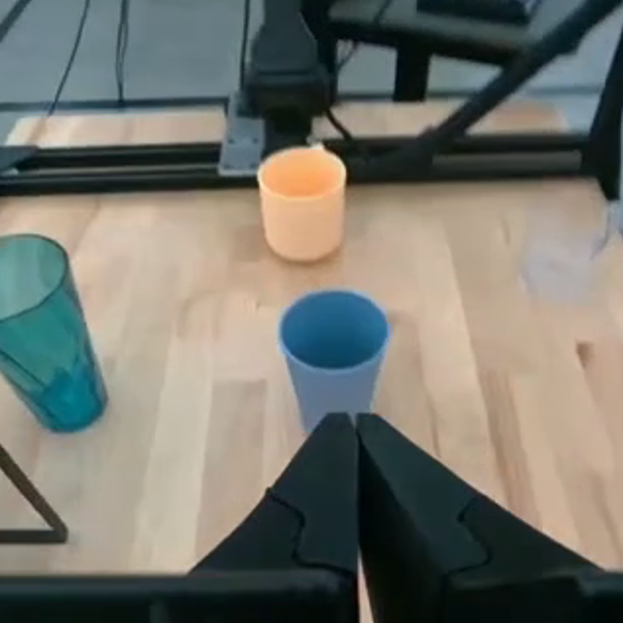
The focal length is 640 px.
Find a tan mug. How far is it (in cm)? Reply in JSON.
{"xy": [301, 175], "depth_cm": 65.2}
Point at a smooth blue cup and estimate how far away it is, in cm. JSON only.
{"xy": [8, 291], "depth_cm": 47.8}
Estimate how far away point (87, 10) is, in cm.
323.7
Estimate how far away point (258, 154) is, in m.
0.767
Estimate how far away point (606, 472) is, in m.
0.497
